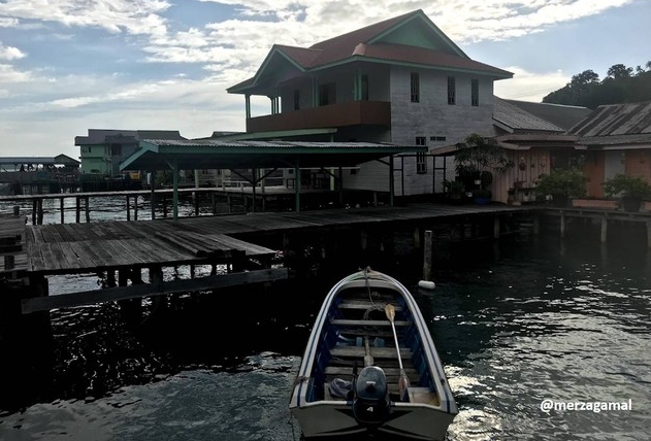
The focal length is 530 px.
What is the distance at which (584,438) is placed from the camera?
27.5ft

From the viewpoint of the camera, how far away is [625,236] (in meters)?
25.8

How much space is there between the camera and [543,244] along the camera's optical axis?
25.3 metres

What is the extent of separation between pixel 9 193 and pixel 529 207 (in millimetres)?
61949

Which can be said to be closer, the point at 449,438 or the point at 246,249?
the point at 449,438

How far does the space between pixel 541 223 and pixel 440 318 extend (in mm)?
15917

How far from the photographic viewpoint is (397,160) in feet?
96.2

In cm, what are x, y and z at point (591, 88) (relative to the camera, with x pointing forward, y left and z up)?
(6713, -3362, 1675)

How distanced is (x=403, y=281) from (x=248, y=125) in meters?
23.4

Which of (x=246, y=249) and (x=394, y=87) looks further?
(x=394, y=87)

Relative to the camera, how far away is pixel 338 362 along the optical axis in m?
9.68

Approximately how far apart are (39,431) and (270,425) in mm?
3830

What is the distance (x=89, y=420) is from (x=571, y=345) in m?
10.3

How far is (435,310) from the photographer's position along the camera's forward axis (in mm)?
15421

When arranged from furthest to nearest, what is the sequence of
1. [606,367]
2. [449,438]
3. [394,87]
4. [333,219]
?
1. [394,87]
2. [333,219]
3. [606,367]
4. [449,438]

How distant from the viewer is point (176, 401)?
32.2 ft

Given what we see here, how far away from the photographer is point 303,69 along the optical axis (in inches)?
1231

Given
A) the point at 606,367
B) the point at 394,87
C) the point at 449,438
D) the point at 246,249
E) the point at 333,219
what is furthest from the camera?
the point at 394,87

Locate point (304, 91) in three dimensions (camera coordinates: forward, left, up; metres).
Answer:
(36.29, 1.41, 8.86)

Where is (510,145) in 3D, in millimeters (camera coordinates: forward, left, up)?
(26347, -9157, 3710)

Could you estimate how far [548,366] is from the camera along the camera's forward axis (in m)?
11.1

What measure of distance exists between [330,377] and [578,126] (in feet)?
96.3

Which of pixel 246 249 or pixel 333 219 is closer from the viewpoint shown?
pixel 246 249
